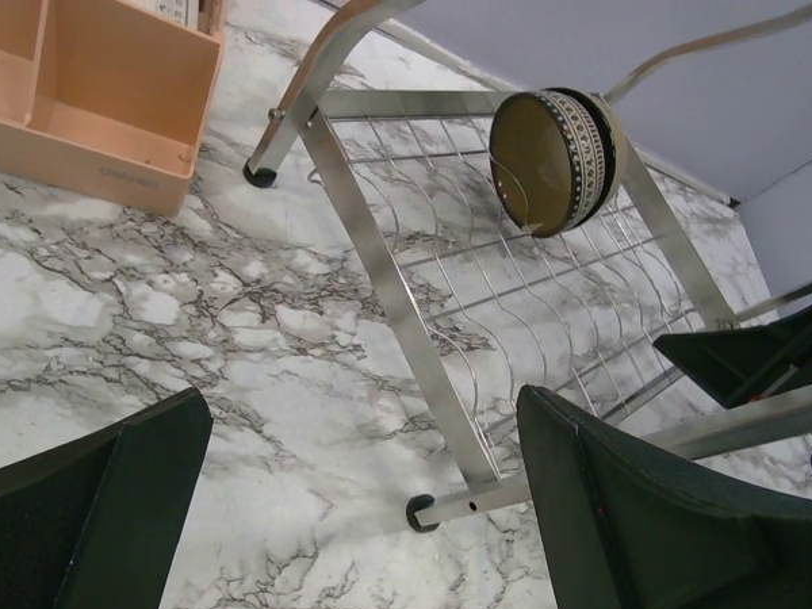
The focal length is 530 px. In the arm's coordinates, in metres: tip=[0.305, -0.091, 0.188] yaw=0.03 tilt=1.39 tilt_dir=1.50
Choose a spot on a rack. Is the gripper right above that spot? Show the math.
Rack: pixel (495, 310)
Spot straight below the gripper: (211, 501)
Offset right in the image: about 0.214 m
Offset up in the image: about 0.176 m
Image right, in the arm's axes = (cos(yaw), sin(yaw)) = (cos(0.03), sin(0.03)) = (1.000, 0.030)
Image up, in the arm's axes = (-sin(yaw), cos(yaw)) = (-0.030, 1.000)
Move = offset right * image right + offset up * image up = 0.214 * (1.000, 0.030) + 0.176 * (-0.030, 1.000) = (0.209, 0.182) m
Goal = tip + move = (0.305, -0.091) + (0.209, 0.182) = (0.514, 0.091) m
Distance to move = sqrt(0.209^2 + 0.182^2) = 0.277 m
Lined up (within 0.02 m)? 0.277 >= 0.02, so no
